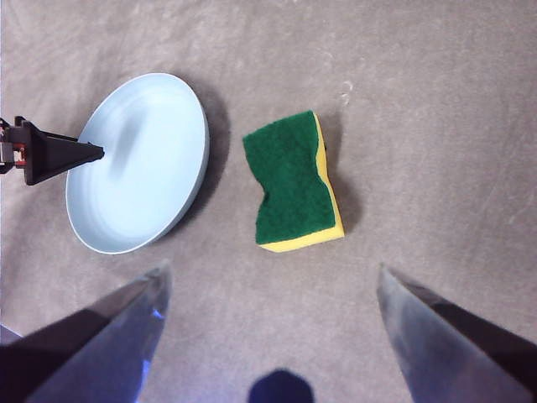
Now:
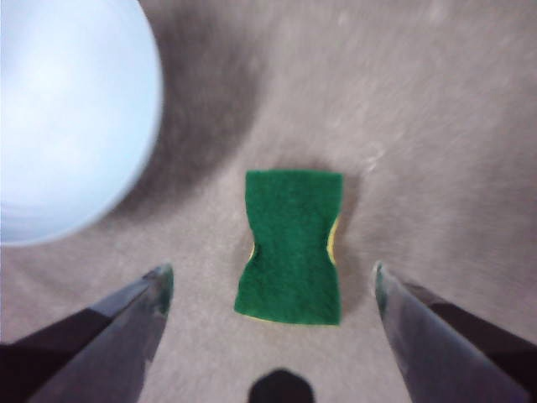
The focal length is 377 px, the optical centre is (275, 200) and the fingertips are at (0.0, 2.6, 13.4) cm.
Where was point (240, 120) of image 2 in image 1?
[240, 109]
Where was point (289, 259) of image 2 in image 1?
[285, 189]
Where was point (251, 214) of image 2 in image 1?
[253, 169]
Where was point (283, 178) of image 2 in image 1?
[267, 131]
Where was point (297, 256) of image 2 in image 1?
[290, 184]
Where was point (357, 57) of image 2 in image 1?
[314, 20]
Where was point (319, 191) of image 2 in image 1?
[297, 129]
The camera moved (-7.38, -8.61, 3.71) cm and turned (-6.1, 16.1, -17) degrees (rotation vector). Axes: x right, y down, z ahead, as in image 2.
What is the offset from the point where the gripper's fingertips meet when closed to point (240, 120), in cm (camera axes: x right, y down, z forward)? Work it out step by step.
Match in image 1: (240, 109)
Lens distortion: small
Corrected for the turn = (240, 109) rotated by (6.1, -16.1, 17) degrees = (164, 35)
Parallax in y = 35 − 120 = -85 px
Pixels from centre = 35 − 200 = -165 px
Depth = (focal length × move down − pixels from centre × move ahead) / parallax = (377 × (-8.61) − (-165) × 3.71) / (-85) = (-3245.97 − (-612.15)) / (-85) = -2633.82 / (-85) = 31.0 cm
Right of the camera = (x − centre x) × depth / focal length = (240 − 275) × 31.0 / 377 = -2.9 cm
Down from the camera = (y − centre y) × depth / focal length = (120 − 200) × 31.0 / 377 = -6.6 cm
Offset = (right, down, depth) − fingertips = (-2.9, -6.6, 31.0) − (0.0, 2.6, 13.4) = (-2.9, -9.2, 17.6) cm
If I closed now, would that point be between the fingertips? no
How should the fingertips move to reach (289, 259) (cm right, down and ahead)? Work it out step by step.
Match in image 1: (285, 189)
Lens distortion: small
Corrected for the turn = (285, 189) rotated by (6.1, -16.1, 17) degrees = (187, 135)
Parallax in y = 135 − 259 = -124 px
Pixels from centre = 135 − 200 = -65 px
Depth = (focal length × move down − pixels from centre × move ahead) / parallax = (377 × (-8.61) − (-65) × 3.71) / (-124) = (-3245.97 − (-241.15)) / (-124) = -3004.82 / (-124) = 24.2 cm
Right of the camera = (x − centre x) × depth / focal length = (289 − 275) × 24.2 / 377 = 0.9 cm
Down from the camera = (y − centre y) × depth / focal length = (259 − 200) × 24.2 / 377 = 3.8 cm
Offset = (right, down, depth) − fingertips = (0.9, 3.8, 24.2) − (0.0, 2.6, 13.4) = (0.9, 1.2, 10.8) cm
If I closed now, would that point be between the fingertips? no
